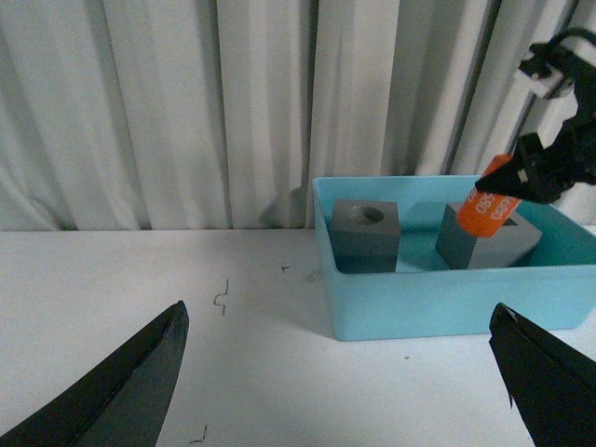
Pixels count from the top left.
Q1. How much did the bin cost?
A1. I can't tell the bin's price from the photo.

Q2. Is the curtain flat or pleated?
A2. Pleated

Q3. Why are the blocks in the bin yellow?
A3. They're grey, not yellow.

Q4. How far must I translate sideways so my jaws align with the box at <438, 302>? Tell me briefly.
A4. 0.140 meters right or so.

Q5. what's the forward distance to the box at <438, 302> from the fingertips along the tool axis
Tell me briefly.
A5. 0.224 meters in the pointing direction.

